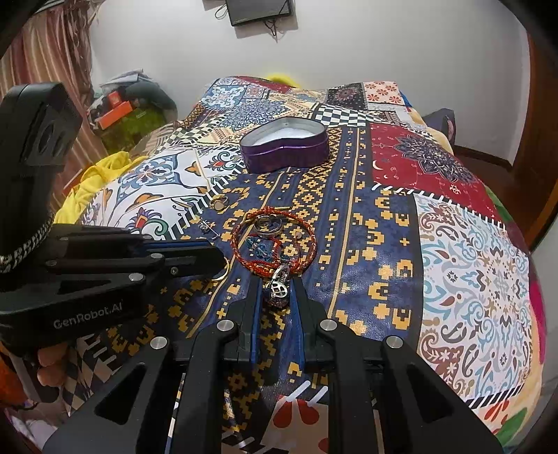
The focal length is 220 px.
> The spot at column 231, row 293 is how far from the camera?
12.5 centimeters.
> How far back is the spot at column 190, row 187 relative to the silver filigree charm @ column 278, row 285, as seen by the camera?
9.7 centimeters.
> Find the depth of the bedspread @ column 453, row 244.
10.8 centimeters.
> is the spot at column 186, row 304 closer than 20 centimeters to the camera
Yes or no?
Yes.
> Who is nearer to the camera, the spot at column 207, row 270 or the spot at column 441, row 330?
The spot at column 441, row 330.
